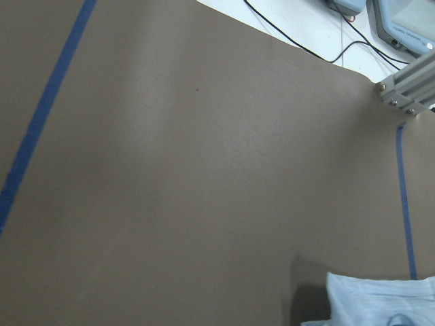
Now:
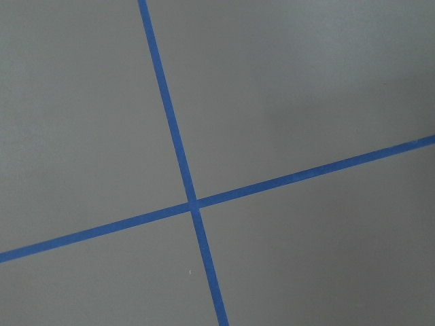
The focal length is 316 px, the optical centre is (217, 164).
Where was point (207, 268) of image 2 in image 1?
out of view
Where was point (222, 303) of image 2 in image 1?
out of view
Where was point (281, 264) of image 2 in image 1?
out of view
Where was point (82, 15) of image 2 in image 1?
out of view
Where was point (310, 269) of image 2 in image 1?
out of view
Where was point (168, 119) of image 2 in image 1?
out of view
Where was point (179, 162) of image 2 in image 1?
out of view
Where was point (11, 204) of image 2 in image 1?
out of view
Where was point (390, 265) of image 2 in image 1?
out of view
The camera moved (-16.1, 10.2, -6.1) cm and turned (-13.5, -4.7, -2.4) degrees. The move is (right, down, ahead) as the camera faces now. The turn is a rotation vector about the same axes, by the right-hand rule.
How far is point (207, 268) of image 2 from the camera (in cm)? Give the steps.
Match in image 1: out of view, so can't triangulate
Estimated depth ≈ 33.7 cm
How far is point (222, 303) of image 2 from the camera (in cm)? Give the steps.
Match in image 1: out of view, so can't triangulate
Estimated depth ≈ 33.0 cm
